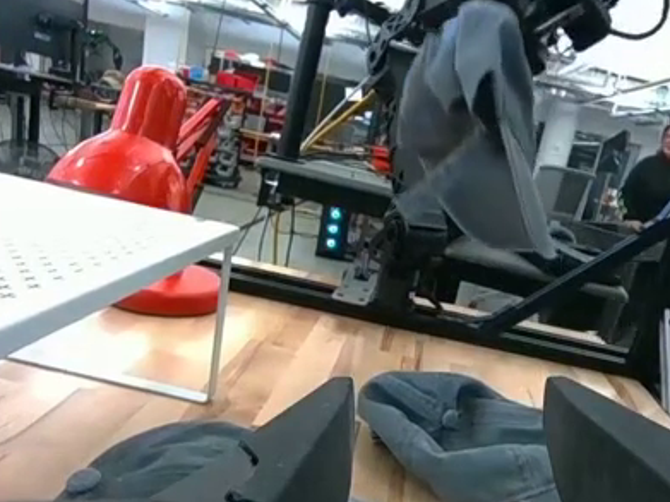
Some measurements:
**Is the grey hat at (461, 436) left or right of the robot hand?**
right

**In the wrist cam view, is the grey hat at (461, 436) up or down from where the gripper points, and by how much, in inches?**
8.6 inches down

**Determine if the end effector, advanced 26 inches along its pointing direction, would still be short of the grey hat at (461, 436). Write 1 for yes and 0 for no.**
0

